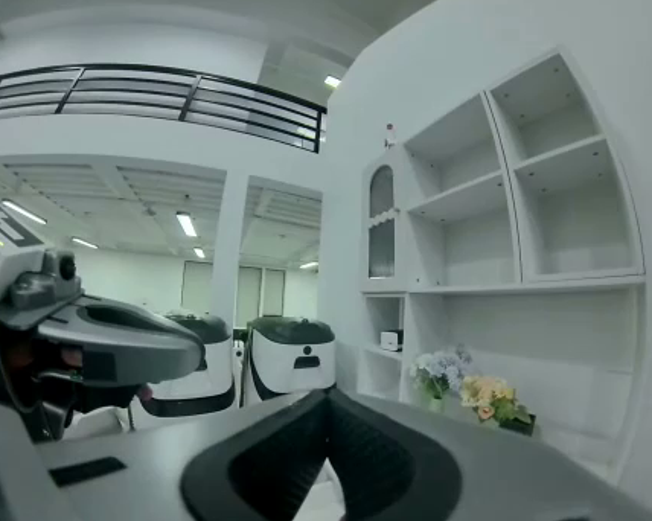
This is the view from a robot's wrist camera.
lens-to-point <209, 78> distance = 215 cm
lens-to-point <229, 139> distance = 205 cm
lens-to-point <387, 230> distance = 97 cm
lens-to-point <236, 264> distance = 193 cm
